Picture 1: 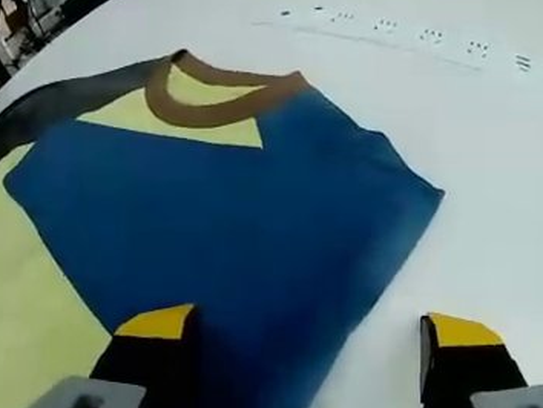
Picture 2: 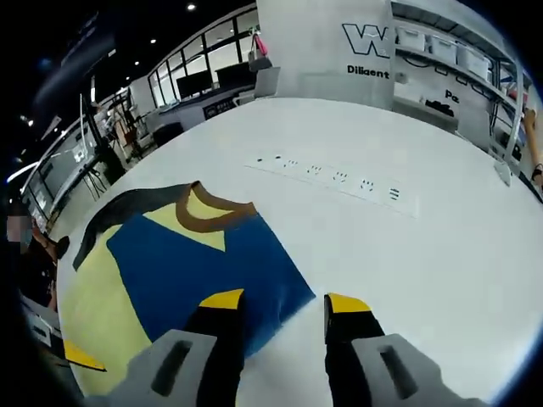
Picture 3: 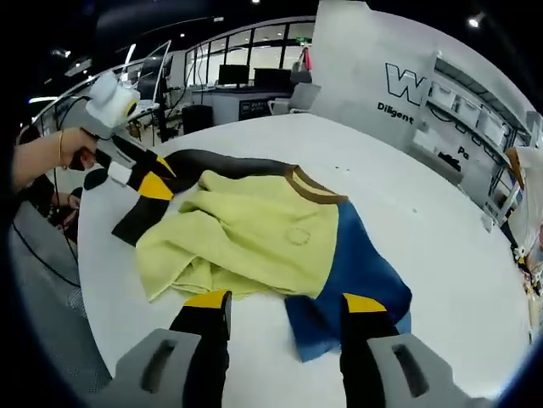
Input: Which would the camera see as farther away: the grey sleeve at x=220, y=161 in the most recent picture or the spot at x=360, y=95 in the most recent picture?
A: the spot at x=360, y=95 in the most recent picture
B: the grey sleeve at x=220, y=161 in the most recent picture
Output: A
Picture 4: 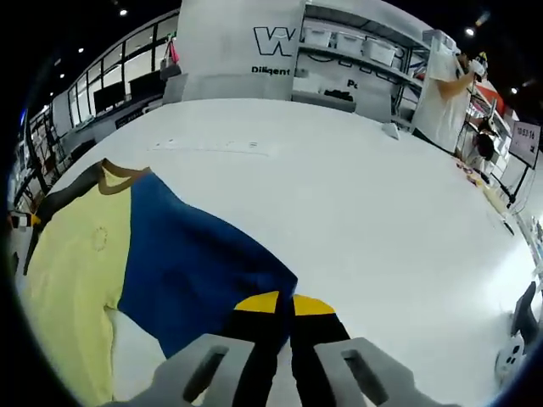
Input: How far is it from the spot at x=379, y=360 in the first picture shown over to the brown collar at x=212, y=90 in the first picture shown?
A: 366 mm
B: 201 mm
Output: B
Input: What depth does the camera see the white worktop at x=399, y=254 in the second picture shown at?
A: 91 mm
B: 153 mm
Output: B
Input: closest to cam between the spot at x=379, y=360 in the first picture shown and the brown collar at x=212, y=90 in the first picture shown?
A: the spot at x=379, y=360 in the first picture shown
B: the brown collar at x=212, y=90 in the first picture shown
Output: A
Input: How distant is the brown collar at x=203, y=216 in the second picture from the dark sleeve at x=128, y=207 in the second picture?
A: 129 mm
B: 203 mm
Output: B
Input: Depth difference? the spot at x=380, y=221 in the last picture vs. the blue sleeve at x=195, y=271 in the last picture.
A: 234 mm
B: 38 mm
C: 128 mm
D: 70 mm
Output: D
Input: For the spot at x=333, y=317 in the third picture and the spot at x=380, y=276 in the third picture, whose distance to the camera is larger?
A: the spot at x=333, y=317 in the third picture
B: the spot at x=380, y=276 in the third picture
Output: B
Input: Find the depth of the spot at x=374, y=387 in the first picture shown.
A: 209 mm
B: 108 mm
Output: B
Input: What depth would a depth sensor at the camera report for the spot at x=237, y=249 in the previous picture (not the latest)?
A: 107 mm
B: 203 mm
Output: B
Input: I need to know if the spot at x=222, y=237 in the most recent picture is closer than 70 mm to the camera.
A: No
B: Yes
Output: A
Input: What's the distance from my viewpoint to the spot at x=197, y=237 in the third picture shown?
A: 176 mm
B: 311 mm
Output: A
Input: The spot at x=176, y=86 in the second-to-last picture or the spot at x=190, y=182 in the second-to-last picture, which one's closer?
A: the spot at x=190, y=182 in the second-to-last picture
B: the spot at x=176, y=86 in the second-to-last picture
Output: A
